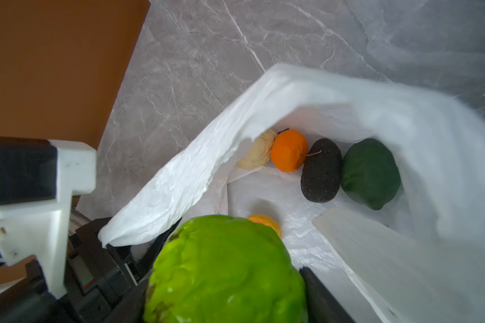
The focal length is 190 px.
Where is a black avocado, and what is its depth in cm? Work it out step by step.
Location: (321, 170)
Edge pixels: (317, 202), (327, 138)
Size in pixels = sqrt((327 - 317)^2 + (202 - 138)^2) = 65 px
Real size: about 8.9 cm
Distance from the camera = focal length * real size / size in pixels = 190 * 8.9 / 65 = 26.0 cm
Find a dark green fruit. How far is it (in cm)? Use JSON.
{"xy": [369, 173], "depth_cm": 23.8}
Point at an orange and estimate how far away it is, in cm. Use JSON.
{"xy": [289, 150], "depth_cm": 29.0}
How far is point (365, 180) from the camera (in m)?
0.240
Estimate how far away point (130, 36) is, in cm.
62.0
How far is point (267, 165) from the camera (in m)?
0.354
